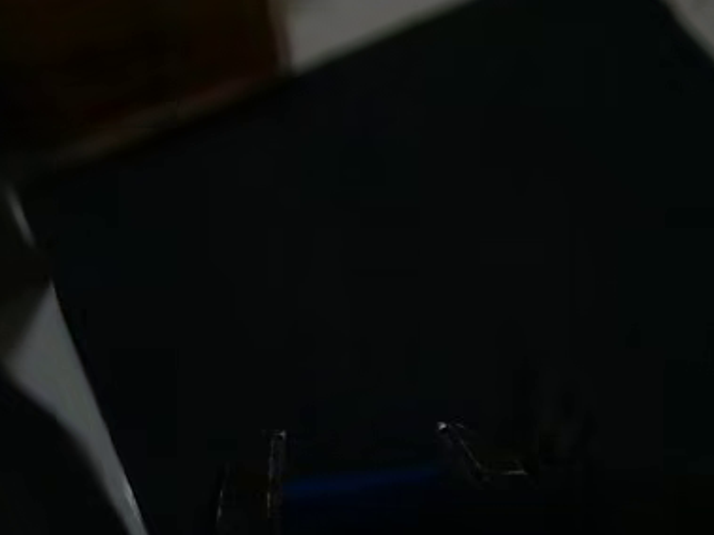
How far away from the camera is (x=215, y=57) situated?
96.2 cm

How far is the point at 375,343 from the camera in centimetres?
87.2

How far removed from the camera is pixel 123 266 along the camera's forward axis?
0.914m

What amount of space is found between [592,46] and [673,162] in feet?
0.648

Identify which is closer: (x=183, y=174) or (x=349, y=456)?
(x=349, y=456)

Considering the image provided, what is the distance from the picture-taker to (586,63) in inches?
41.22

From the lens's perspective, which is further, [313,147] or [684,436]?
[313,147]

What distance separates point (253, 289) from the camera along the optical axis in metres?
0.902

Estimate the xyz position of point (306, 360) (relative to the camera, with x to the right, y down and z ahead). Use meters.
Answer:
(-0.057, 0.105, 0.863)

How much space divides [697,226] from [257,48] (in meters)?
0.572

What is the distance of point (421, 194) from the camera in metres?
0.959

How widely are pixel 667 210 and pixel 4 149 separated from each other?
81.8cm

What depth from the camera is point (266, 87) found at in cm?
103.1

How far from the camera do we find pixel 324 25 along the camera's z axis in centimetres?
108.1

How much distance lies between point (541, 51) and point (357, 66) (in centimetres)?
24.2

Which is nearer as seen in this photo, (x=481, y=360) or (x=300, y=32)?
(x=481, y=360)

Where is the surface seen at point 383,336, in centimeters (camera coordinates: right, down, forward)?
(2.9, 7.8, 87.6)

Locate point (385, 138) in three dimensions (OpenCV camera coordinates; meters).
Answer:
(0.034, -0.161, 0.996)

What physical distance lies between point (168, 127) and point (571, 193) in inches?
20.13

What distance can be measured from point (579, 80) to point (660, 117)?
0.364 ft

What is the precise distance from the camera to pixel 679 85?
102.8cm
